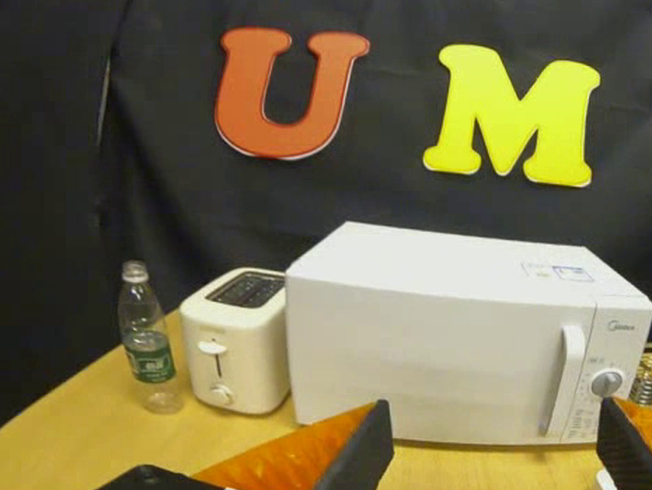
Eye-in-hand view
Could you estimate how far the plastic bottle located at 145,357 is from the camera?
approx. 0.498 meters
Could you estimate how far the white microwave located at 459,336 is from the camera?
approx. 0.430 meters
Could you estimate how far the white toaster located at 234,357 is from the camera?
approx. 0.523 meters
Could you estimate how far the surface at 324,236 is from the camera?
approx. 0.882 meters
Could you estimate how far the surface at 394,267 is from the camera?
approx. 0.489 meters
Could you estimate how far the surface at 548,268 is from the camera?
approx. 0.498 meters
